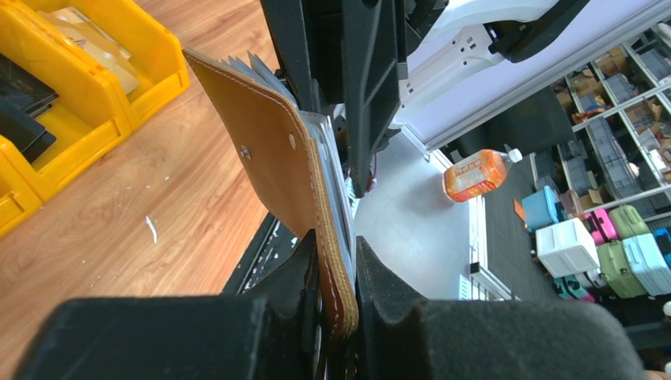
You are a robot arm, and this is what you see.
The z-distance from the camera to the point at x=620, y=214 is 383.7 cm.
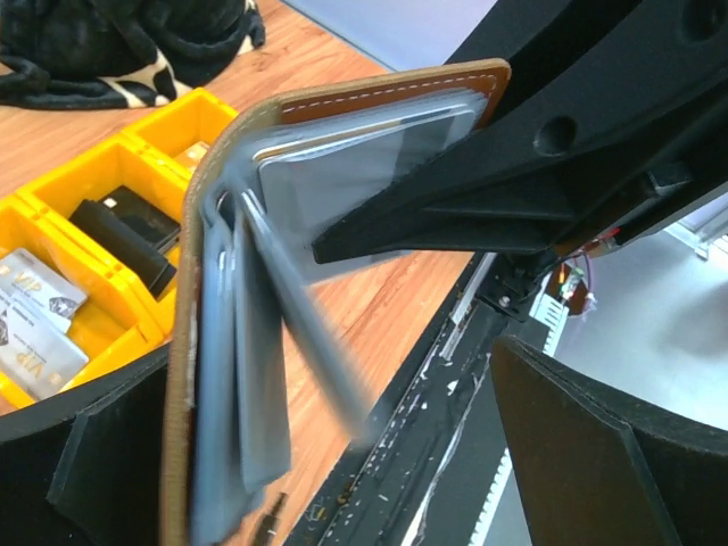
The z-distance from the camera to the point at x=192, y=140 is 60.1 cm.
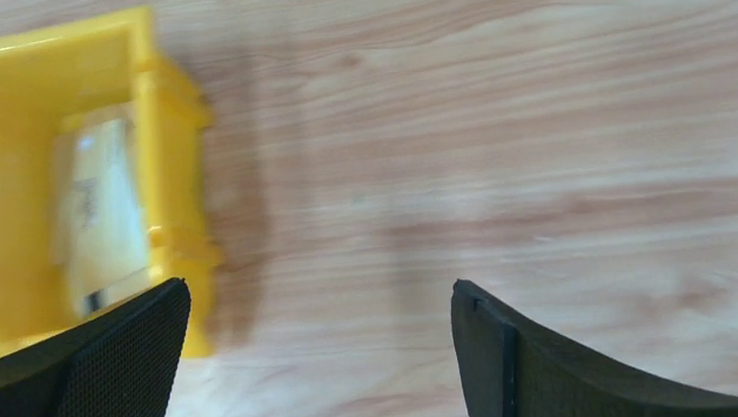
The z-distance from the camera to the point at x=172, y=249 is 22.9 cm.
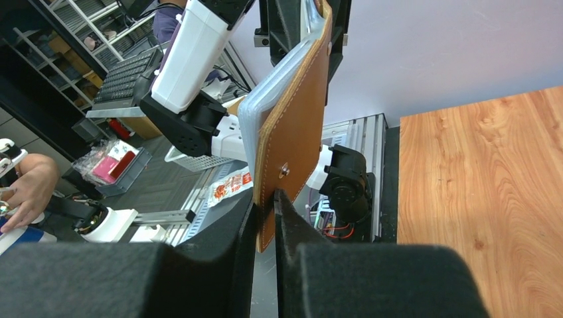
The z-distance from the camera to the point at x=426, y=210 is 49.1 cm.
